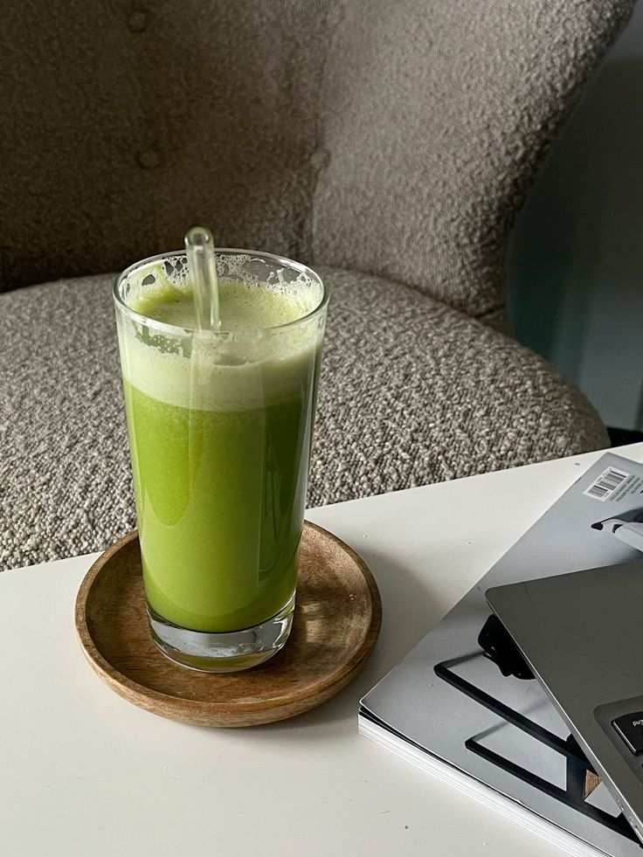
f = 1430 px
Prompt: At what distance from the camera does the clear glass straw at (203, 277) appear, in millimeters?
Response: Around 497 millimeters

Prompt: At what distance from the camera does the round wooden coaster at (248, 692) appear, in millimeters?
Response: Around 545 millimeters

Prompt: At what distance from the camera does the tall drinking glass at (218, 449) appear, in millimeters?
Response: Around 521 millimeters

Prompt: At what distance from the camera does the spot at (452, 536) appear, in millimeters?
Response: Around 648 millimeters

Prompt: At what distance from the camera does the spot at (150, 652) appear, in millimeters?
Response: Around 568 millimeters

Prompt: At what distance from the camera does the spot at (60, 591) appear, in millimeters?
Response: Around 599 millimeters

